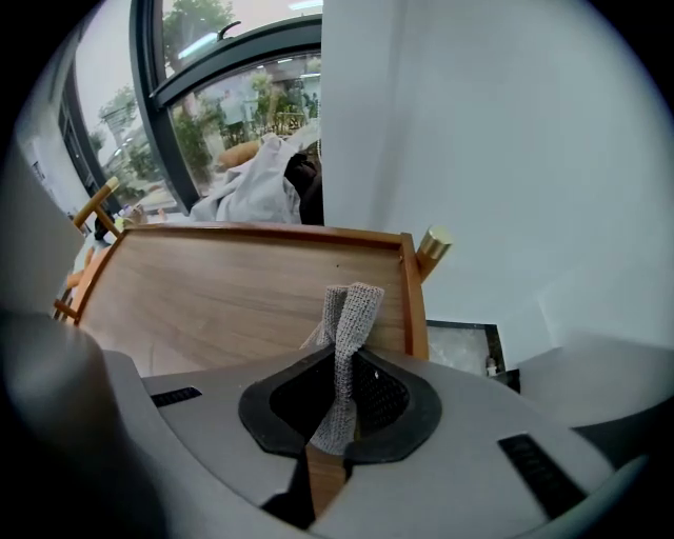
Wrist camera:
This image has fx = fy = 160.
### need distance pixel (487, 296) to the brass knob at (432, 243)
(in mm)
638 millimetres

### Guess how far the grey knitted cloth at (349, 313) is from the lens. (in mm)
100 millimetres

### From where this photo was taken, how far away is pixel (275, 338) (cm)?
11.5 centimetres

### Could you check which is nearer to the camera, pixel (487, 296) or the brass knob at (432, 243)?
the brass knob at (432, 243)

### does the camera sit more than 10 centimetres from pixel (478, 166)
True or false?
true

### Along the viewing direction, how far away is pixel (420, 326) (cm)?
10.7 centimetres

